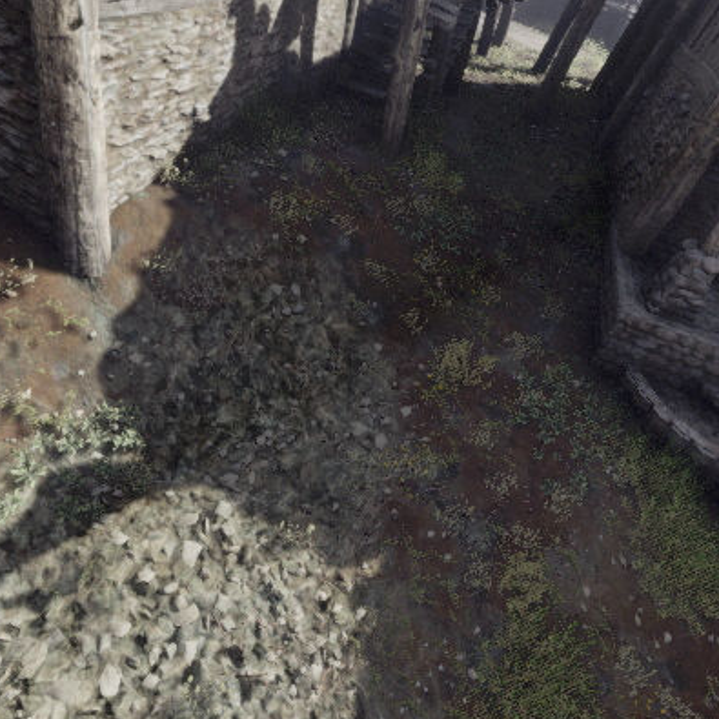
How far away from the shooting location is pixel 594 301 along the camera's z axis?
1044 cm

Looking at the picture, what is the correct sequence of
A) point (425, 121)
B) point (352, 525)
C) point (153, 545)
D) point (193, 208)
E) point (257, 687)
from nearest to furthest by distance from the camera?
point (257, 687)
point (153, 545)
point (352, 525)
point (193, 208)
point (425, 121)

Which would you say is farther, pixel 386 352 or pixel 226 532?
pixel 386 352

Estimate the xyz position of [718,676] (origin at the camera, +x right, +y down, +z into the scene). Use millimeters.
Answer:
(4327, 3750, 7073)

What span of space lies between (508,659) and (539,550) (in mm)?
1333

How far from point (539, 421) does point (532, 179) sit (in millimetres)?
6390

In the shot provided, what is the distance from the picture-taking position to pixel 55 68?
18.6ft

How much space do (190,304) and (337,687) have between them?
4.68 m

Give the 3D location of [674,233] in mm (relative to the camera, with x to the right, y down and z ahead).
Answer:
(5897, -2341, 9975)

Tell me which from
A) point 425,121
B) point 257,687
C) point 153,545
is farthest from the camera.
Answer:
point 425,121

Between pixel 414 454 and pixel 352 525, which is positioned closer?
pixel 352 525

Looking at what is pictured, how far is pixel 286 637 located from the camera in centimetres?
665

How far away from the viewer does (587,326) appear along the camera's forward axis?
395 inches

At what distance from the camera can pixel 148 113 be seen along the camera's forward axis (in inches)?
290

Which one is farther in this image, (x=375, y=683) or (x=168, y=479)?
(x=168, y=479)

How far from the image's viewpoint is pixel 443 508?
772 centimetres

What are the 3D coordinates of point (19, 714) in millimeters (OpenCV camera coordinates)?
(-2806, 2922, 5937)

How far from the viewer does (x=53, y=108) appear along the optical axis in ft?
19.5

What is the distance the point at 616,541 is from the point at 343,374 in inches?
172

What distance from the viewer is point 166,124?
779cm

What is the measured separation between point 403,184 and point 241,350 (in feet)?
14.5

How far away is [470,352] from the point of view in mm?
9271

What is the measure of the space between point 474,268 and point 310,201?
3.21 metres
